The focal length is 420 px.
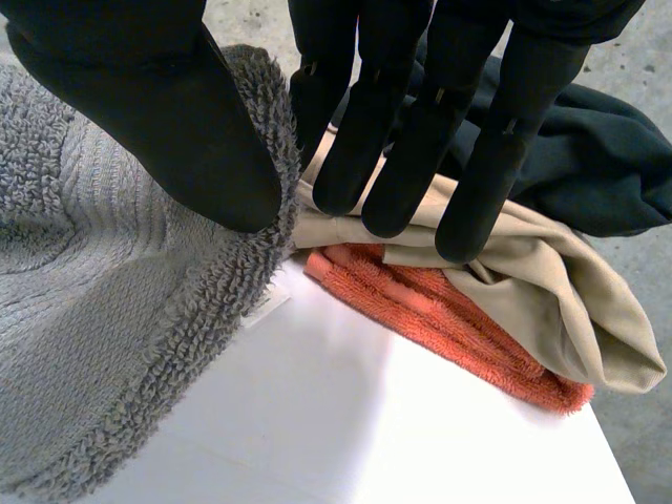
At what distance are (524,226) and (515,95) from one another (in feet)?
0.334

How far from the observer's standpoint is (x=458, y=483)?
187 mm

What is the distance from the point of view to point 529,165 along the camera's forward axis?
22.9 cm

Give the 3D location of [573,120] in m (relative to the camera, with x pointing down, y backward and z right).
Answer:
(-0.069, -0.221, 0.130)

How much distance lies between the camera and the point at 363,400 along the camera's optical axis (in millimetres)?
201

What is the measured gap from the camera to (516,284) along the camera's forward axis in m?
0.209

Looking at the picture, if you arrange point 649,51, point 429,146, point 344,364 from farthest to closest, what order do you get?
1. point 649,51
2. point 344,364
3. point 429,146

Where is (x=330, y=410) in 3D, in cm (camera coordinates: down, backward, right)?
(7.3, -18.8, -0.1)

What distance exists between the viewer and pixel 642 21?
0.509 m

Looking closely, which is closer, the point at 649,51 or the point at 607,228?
the point at 607,228

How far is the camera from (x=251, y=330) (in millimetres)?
206

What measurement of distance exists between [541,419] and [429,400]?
0.081m

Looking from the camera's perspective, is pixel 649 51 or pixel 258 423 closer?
pixel 258 423

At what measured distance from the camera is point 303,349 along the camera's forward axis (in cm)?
21.0

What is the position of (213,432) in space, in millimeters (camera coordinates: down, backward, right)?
(70, -157, -45)

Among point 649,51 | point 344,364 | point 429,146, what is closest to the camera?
point 429,146

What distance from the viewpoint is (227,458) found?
0.151 meters

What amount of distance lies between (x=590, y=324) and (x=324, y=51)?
6.61 inches

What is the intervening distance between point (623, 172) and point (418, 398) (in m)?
0.163

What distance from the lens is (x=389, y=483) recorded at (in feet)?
0.565

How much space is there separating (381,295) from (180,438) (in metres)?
0.140

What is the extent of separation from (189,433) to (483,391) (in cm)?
17.0

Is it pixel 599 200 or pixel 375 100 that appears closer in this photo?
pixel 375 100
